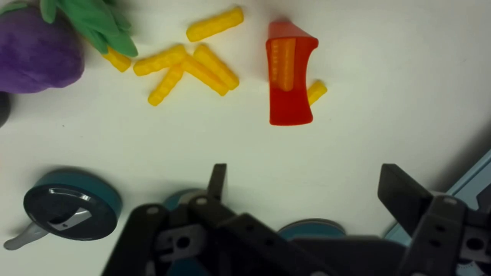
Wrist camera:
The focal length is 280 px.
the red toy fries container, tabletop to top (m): 0.065
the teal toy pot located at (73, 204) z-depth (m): 0.343
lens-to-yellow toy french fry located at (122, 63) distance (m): 0.264
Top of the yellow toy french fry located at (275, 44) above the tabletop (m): 0.057
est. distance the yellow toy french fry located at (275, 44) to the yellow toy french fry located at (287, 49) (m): 0.010
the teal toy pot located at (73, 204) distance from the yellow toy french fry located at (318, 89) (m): 0.318
